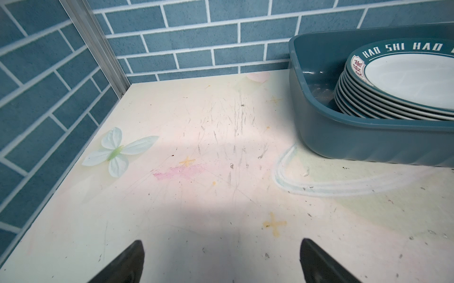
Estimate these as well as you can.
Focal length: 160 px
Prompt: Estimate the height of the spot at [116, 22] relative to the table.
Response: approximately 11.3 centimeters

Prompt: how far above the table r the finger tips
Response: approximately 7.3 centimeters

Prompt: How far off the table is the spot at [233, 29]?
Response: approximately 7.7 centimeters

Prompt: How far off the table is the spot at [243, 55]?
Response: approximately 2.6 centimeters

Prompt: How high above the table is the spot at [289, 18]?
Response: approximately 8.3 centimeters

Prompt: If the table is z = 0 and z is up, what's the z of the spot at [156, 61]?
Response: approximately 3.4 centimeters

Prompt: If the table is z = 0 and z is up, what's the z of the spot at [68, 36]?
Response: approximately 11.1 centimeters

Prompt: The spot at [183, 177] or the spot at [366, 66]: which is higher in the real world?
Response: the spot at [366, 66]

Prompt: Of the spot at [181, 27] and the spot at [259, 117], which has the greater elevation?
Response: the spot at [181, 27]

